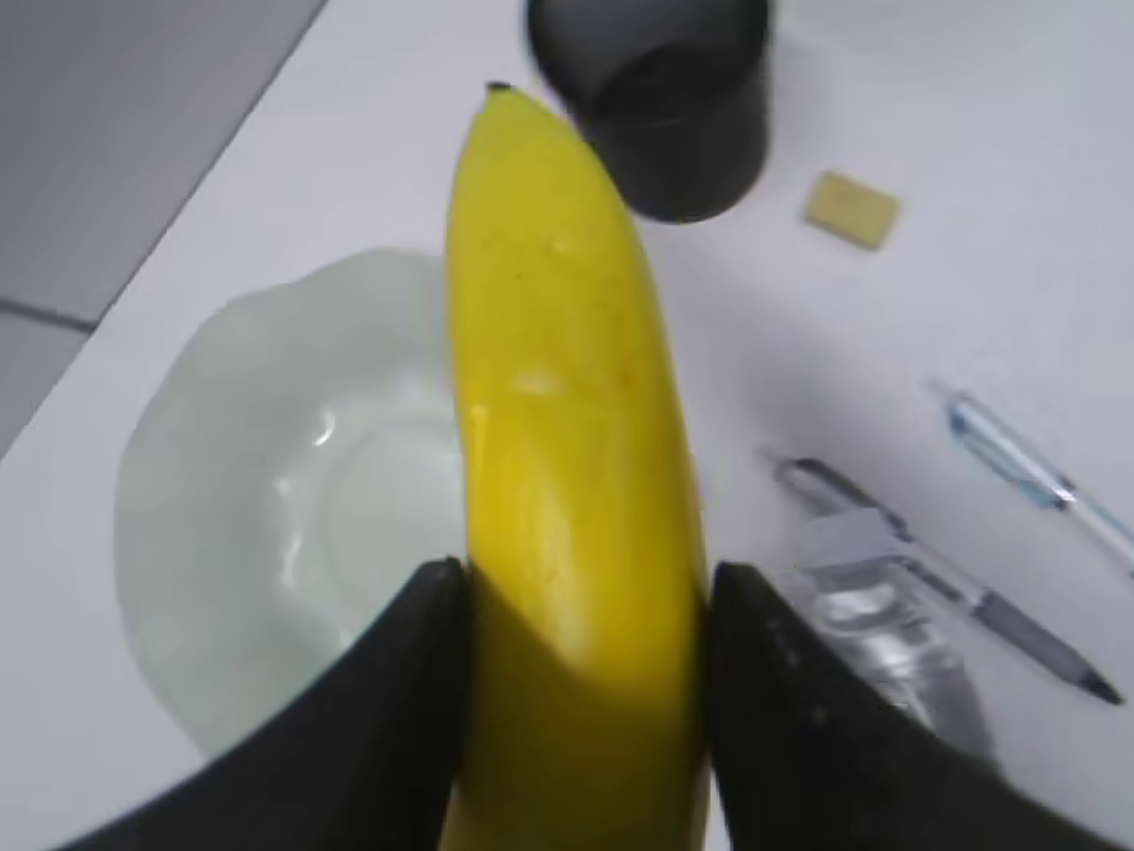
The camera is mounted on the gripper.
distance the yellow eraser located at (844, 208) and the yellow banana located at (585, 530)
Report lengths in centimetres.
28.6 cm.
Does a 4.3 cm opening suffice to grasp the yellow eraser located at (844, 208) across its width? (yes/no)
Yes.
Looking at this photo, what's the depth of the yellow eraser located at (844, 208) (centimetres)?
35.0 cm.
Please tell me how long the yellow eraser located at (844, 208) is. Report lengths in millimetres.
33 mm.
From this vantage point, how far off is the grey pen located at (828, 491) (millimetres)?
340 mm.
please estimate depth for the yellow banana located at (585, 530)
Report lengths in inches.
4.0 in.
